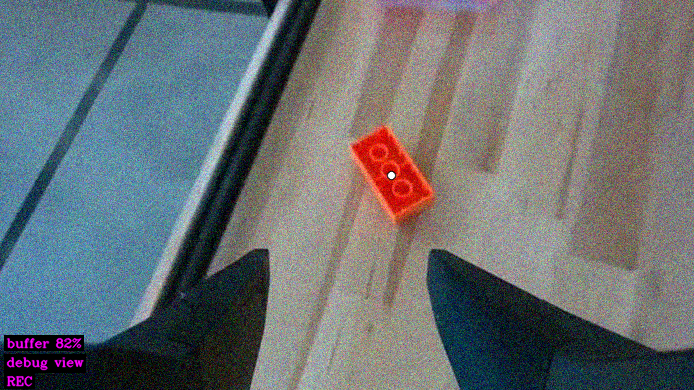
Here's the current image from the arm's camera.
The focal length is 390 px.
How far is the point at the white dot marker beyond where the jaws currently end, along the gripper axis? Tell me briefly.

Approx. 176 millimetres.

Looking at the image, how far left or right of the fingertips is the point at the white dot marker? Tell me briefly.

It's 41 millimetres right.

